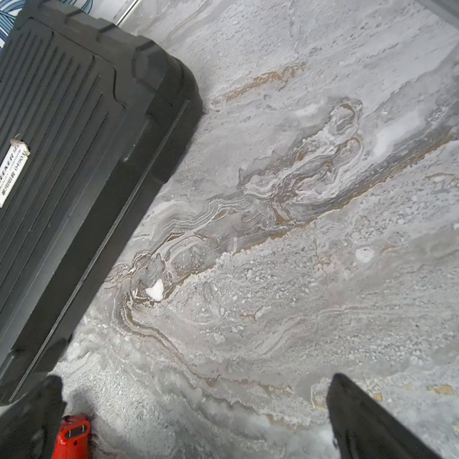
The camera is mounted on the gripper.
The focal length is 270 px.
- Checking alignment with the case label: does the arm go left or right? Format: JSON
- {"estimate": "left"}
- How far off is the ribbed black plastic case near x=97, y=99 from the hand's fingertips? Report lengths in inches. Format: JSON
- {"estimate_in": 8.7}
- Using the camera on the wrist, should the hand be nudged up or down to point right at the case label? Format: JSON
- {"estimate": "up"}
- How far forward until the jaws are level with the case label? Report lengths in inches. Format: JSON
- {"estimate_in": 8.6}
